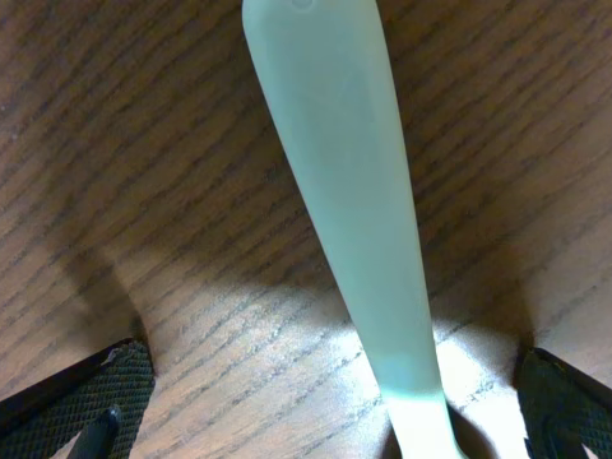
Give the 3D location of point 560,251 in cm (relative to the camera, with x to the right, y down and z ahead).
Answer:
(5.3, 0.5, 8.3)

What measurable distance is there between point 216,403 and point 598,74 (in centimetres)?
10.7

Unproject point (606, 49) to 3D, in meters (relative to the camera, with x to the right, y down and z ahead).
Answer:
(0.054, -0.032, 0.070)

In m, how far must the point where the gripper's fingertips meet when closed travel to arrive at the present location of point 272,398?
0.015

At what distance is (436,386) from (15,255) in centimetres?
9.7

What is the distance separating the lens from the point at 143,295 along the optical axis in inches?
3.65

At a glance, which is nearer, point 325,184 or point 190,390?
point 325,184

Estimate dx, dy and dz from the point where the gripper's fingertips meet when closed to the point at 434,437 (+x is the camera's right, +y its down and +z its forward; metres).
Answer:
(0.025, 0.015, 0.001)

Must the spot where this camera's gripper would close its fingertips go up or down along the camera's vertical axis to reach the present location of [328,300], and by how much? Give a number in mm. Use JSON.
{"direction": "up", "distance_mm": 19}

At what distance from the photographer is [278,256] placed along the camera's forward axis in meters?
0.087

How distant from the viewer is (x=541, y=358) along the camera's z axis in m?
0.084

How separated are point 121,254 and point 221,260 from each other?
0.021m

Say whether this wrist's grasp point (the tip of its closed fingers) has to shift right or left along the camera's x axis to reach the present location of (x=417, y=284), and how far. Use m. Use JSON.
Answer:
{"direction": "right", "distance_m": 0.018}

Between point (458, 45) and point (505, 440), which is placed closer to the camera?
point (458, 45)

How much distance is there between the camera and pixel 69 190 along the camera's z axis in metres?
0.086

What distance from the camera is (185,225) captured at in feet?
0.284

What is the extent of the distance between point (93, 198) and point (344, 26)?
5.9 centimetres

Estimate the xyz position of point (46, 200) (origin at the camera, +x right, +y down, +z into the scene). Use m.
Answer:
(-0.053, -0.006, 0.087)

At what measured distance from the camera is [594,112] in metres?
0.074

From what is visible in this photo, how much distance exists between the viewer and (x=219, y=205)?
8.4cm

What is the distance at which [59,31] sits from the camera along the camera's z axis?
7.5 centimetres

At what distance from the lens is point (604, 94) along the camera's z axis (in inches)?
2.85

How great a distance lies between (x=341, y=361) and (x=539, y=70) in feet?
0.237

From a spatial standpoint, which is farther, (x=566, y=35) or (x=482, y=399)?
(x=482, y=399)

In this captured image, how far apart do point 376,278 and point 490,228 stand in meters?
0.025
